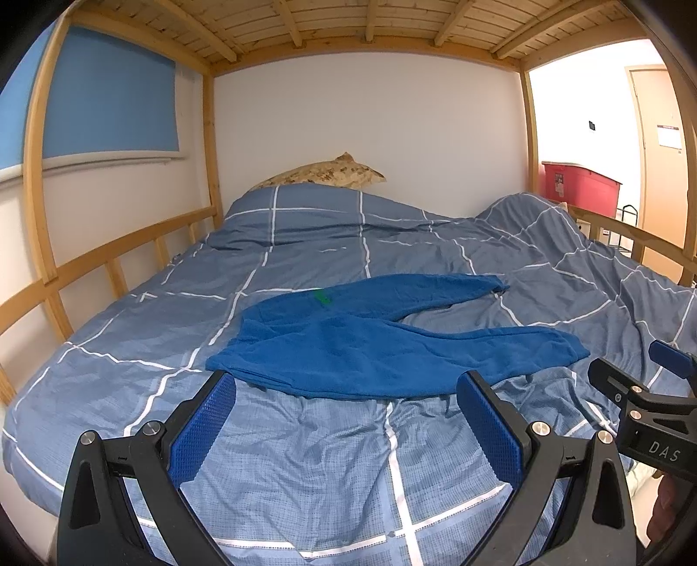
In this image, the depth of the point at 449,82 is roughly 105.5 cm.
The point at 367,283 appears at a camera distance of 62.8 cm.
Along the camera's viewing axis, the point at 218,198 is 134.9 cm out.
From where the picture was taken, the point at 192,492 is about 16.6 cm away.
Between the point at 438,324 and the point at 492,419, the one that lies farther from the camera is the point at 438,324.
